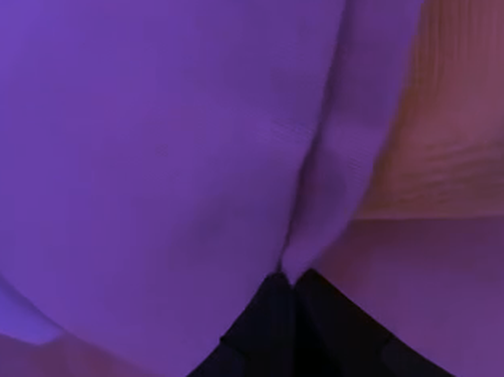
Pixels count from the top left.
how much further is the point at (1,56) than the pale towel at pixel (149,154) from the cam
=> 2.1cm.
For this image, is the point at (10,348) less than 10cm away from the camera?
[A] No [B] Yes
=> [A]
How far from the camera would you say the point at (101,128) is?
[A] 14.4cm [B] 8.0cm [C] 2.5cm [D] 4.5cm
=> [A]
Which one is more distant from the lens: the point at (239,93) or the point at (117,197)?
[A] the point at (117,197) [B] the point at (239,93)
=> [A]
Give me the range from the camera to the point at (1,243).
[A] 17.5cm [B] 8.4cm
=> [A]
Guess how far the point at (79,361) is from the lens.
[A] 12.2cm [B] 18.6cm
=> [B]
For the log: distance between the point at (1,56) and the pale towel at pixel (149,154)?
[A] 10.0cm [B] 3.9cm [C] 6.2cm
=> [C]
